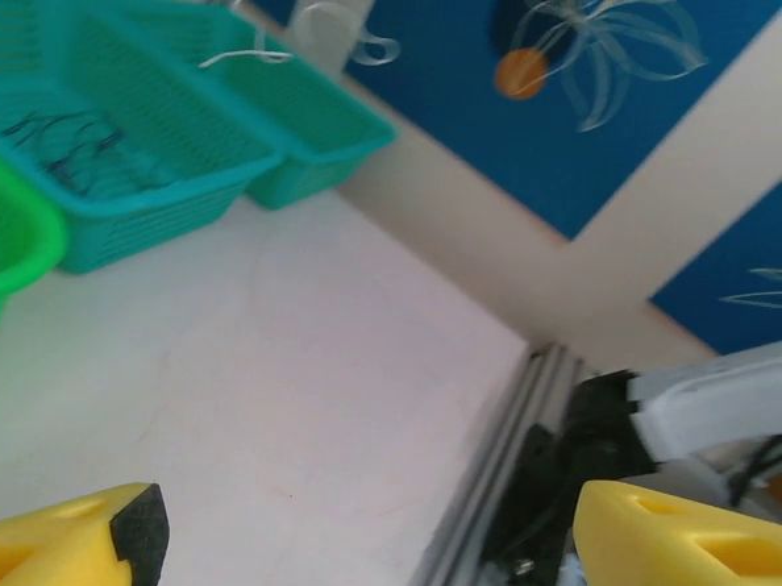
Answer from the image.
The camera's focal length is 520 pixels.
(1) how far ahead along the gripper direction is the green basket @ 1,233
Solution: 27.4 centimeters along the approach axis.
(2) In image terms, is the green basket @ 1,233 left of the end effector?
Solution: yes
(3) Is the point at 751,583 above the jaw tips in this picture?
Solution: No.
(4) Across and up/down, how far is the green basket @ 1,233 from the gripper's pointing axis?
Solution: Move 25.3 centimeters to the left and 3.1 centimeters down.
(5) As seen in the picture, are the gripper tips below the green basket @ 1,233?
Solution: Yes.
